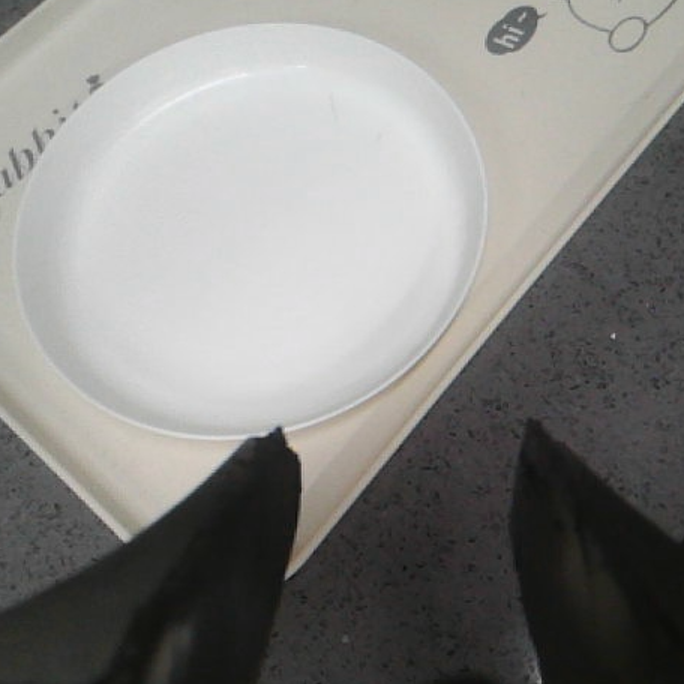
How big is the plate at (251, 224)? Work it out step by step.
True size ≈ 18.4 cm
Edge pixels: (15, 269), (484, 191)
Apparent size = sqrt((484 - 15)^2 + (269 - 191)^2) = 475 px
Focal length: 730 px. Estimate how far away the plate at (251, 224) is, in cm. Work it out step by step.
Distance = focal length * true size / apparent size = 730 * 18.4 / 475 = 28.3 cm
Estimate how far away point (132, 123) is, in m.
0.322
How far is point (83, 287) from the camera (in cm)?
29.7
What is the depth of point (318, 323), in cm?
28.5
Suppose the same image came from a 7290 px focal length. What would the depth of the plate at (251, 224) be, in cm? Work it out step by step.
Distance = focal length * true size / apparent size = 7290 * 18.4 / 475 = 282.4 cm
